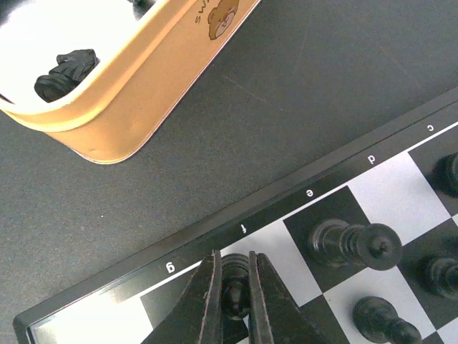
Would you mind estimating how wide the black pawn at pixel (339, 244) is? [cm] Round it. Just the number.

1

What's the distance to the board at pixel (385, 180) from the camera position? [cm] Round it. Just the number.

12

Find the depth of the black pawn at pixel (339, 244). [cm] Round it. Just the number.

9

